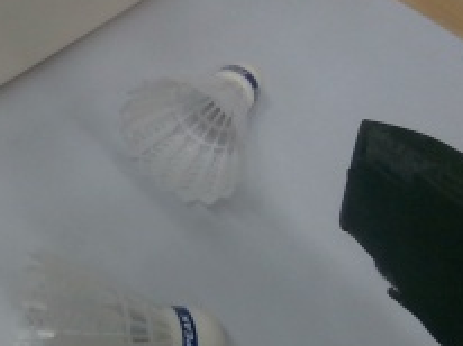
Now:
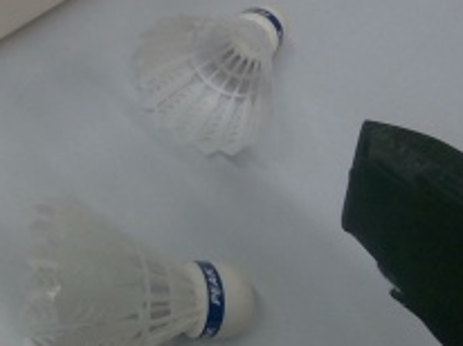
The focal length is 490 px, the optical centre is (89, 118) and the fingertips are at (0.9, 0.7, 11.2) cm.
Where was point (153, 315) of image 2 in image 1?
out of view
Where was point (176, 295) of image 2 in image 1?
[154, 340]
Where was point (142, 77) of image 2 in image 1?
[129, 127]
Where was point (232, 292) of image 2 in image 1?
[205, 336]
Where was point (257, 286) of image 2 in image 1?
[229, 328]
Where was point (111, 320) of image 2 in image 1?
out of view
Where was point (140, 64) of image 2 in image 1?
[128, 115]
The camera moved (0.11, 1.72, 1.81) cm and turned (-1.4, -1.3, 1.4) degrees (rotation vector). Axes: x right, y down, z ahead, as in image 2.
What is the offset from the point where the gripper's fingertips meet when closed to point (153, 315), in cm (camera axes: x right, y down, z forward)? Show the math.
Same point in image 1: out of view, so can't triangulate
Depth ≈ 15.1 cm
Right of the camera = (x - centre x) * depth / focal length = (153 - 89) * 15.1 / 490 = 2.0 cm
Down from the camera = (y - centre y) * depth / focal length = (315 - 118) * 15.1 / 490 = 6.1 cm
Offset = (right, down, depth) - fingertips = (2.0, 6.1, 15.1) - (0.9, 0.7, 11.2) = (1.1, 5.4, 3.9) cm
Between the fingers? no
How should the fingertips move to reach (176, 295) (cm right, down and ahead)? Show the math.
Same point in image 1: (154, 340)
Lens distortion: small
Corrected for the turn = (154, 340) rotated by (1.4, 1.3, -1.4) degrees = (170, 325)
Parallax in y = 325 - 295 = 30 px
Pixels from centre = 325 - 118 = 207 px
Depth = (focal length * move down - pixels from centre * move ahead) / parallax = (490 * 1.72 - 207 * 1.81) / 30 = (842.8 - 374.67) / 30 = 468.13 / 30 = 15.6 cm
Right of the camera = (x - centre x) * depth / focal length = (176 - 89) * 15.6 / 490 = 2.8 cm
Down from the camera = (y - centre y) * depth / focal length = (295 - 118) * 15.6 / 490 = 5.6 cm
Offset = (right, down, depth) - fingertips = (2.8, 5.6, 15.6) - (0.9, 0.7, 11.2) = (1.9, 4.9, 4.4) cm
Between the fingers? no
